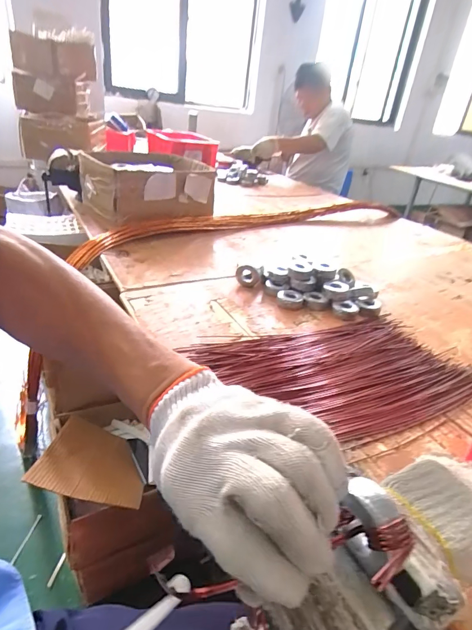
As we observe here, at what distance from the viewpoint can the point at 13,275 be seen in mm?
305

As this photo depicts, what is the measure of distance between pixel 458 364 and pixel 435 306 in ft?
0.711

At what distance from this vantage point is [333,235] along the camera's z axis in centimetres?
126.5

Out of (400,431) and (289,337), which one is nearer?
(400,431)

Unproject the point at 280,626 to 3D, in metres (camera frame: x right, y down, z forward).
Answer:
(0.027, 0.187, 0.228)

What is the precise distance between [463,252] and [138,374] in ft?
4.051

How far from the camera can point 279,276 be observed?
0.810 m

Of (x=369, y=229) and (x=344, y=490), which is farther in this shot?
(x=369, y=229)

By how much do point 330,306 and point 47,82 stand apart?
2163 mm

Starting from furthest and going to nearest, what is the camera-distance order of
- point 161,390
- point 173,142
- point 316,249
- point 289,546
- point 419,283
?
point 173,142 → point 316,249 → point 419,283 → point 161,390 → point 289,546

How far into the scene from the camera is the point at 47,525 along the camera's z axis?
3.566ft

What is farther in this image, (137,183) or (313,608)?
(137,183)

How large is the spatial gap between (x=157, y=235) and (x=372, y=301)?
596 millimetres

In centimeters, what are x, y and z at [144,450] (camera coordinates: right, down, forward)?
(-24.6, 36.3, 101.9)

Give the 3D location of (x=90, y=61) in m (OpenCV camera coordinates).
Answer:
(-0.796, -1.385, 2.077)

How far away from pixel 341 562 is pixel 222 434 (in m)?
0.109

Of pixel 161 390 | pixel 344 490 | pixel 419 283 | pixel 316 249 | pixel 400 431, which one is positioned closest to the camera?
pixel 344 490

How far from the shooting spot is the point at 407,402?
1.790 feet

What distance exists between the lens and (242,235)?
1133mm

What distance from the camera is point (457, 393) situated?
57.5 cm

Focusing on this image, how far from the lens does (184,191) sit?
1.045m

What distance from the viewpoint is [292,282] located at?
2.592 feet

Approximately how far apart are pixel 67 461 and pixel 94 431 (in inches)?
4.87
